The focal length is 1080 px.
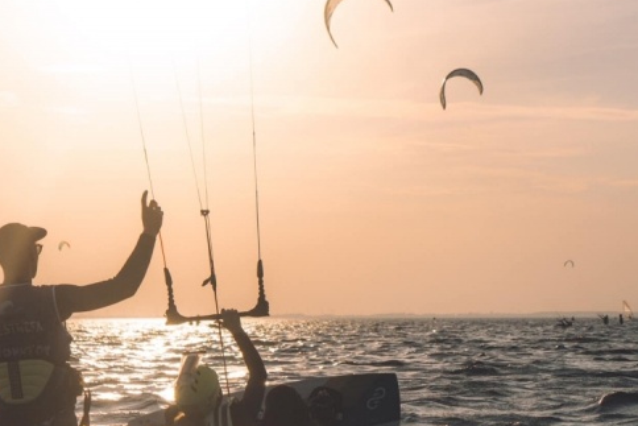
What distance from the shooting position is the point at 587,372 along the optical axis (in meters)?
26.8

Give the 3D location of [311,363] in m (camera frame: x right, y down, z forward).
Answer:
(-0.22, 4.44, 31.82)

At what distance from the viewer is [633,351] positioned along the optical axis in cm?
4146

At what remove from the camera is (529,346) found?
160ft

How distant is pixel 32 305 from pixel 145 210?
3.84ft

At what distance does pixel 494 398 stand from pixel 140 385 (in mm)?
7942

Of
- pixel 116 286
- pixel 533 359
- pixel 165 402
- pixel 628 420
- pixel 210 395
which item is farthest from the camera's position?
pixel 533 359

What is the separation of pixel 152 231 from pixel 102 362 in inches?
1153

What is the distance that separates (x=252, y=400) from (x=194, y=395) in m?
0.63

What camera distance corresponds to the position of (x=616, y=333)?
80.8 meters

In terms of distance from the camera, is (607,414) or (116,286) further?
(607,414)

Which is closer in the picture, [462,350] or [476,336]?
[462,350]

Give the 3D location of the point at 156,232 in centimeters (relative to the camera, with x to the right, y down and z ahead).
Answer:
(-119, 14, 785)

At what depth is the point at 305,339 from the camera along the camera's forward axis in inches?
2565

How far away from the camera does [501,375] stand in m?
25.6

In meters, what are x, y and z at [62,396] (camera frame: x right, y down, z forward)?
(-2.01, 1.44, 8.35)

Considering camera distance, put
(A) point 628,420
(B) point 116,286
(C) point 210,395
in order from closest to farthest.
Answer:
1. (B) point 116,286
2. (C) point 210,395
3. (A) point 628,420

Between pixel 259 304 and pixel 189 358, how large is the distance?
1.65 metres

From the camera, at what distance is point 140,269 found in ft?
25.2

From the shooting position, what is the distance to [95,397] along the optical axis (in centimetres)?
1932

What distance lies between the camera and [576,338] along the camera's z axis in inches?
2491

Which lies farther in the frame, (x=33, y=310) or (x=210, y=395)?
(x=210, y=395)

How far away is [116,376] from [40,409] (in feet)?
61.7
